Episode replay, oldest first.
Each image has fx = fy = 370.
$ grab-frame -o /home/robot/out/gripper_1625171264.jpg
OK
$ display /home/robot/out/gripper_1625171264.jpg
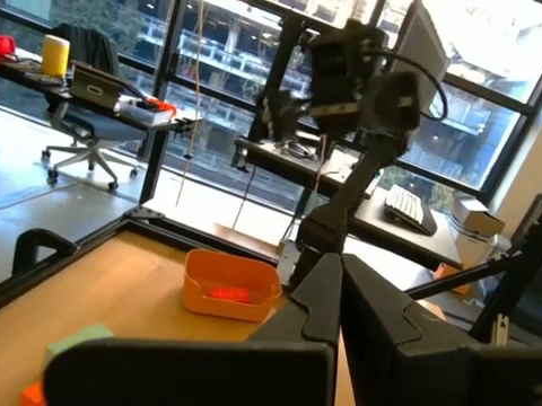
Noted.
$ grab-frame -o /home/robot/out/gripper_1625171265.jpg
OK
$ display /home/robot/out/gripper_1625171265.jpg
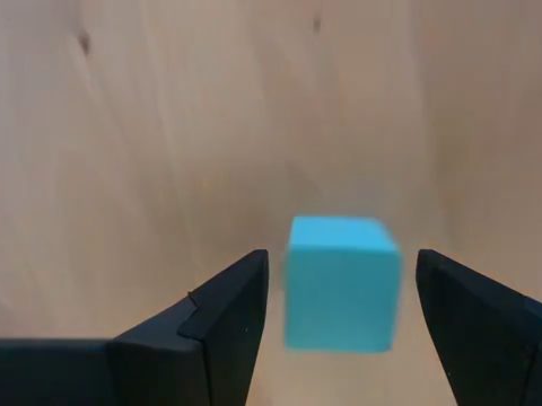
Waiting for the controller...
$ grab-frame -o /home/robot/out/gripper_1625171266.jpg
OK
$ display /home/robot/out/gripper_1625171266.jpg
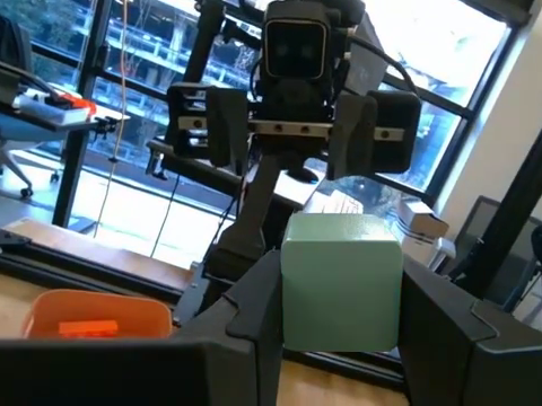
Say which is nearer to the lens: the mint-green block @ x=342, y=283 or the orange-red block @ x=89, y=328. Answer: mint-green block
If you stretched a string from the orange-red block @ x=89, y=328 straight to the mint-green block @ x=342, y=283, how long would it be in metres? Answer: 0.47
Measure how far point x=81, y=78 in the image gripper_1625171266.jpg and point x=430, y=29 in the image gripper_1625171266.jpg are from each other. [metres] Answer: 3.01
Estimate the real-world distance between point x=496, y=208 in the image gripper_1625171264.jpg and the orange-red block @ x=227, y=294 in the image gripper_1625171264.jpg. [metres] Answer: 3.25
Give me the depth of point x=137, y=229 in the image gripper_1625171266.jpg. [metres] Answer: 2.51
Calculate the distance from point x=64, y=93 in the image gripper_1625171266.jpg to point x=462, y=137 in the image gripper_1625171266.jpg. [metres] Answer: 3.10
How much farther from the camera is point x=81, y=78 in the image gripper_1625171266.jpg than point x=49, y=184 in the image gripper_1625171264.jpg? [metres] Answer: 0.49
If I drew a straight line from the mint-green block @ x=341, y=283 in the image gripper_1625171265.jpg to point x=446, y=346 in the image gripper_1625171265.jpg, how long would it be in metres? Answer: 0.03
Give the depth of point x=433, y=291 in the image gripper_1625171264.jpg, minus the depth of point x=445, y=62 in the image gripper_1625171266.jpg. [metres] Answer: -2.49
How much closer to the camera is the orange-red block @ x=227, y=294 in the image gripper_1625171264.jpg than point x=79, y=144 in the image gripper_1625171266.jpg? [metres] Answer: 1.38
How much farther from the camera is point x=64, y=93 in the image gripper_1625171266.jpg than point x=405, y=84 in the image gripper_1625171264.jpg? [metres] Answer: 1.49
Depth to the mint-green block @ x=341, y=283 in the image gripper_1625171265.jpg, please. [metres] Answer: 0.09
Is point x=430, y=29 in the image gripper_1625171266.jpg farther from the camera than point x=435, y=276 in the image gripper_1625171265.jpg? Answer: Yes
